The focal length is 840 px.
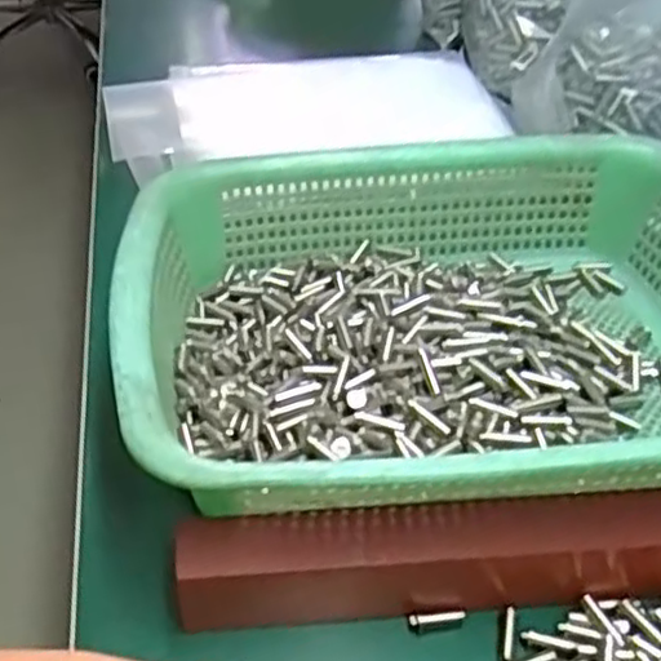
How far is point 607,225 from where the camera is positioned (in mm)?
480

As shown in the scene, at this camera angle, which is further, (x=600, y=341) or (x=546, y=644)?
(x=600, y=341)

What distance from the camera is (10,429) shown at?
4.898ft

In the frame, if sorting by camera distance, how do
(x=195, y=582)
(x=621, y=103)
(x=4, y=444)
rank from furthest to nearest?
(x=4, y=444)
(x=621, y=103)
(x=195, y=582)

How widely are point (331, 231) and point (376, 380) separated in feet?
0.400

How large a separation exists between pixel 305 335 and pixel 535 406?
0.112 m

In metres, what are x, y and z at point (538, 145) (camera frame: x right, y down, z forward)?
(0.114, -0.102, 0.466)

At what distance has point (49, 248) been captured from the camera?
1.595 m

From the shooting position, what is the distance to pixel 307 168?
0.451 m

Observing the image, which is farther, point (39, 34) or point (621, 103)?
point (39, 34)

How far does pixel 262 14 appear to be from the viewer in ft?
3.716

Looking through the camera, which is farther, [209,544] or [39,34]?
[39,34]

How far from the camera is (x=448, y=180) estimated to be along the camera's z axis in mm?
465

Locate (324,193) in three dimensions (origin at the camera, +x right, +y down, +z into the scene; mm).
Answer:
(-3, -76, 459)

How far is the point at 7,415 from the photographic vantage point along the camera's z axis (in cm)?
148.7

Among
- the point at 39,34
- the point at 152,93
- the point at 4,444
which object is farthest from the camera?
the point at 39,34

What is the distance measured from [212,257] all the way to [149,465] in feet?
0.635

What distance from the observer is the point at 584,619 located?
0.334m

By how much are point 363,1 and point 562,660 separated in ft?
3.544

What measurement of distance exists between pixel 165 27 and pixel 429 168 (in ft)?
2.541

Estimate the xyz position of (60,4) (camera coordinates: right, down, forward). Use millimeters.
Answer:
(-820, -989, 2453)

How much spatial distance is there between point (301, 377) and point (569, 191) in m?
0.197

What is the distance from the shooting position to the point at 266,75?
0.618m
